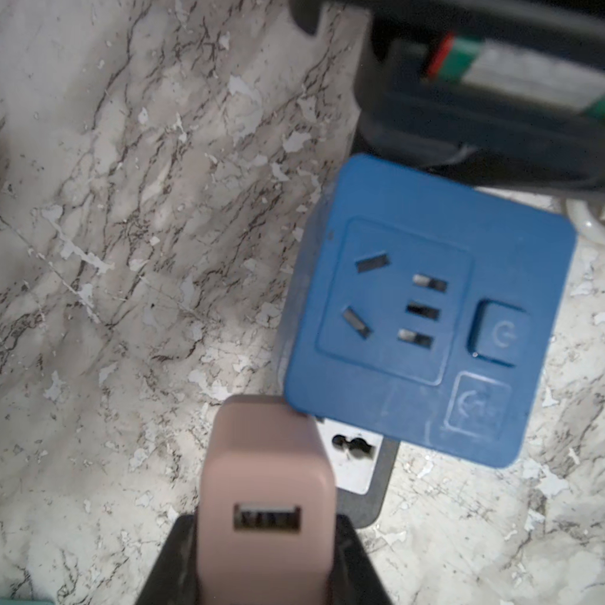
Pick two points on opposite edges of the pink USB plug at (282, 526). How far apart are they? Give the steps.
Physical span ~ 2.5 cm
Edge pixels: (197, 525), (334, 528)
Span in pixels = sqrt((334 - 197)**2 + (528 - 525)**2) = 137 px
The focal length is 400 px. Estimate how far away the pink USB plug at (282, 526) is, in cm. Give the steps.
Distance from the camera = focal length * physical span / span in pixels = 400 * 2.5 / 137 = 7.3 cm
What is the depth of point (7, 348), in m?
0.202
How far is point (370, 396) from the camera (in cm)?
8.9
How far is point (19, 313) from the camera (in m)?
0.201
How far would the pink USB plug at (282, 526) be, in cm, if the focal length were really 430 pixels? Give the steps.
Distance from the camera = focal length * physical span / span in pixels = 430 * 2.5 / 137 = 7.8 cm
